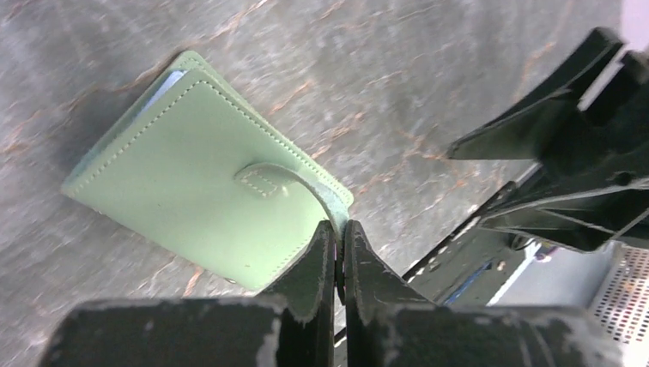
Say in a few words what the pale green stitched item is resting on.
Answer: A grey marbled tabletop
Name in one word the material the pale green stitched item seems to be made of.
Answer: Leather
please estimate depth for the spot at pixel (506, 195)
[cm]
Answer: 39.1 centimeters.
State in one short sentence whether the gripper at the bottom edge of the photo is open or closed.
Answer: The gripper is closed on a thin strap.
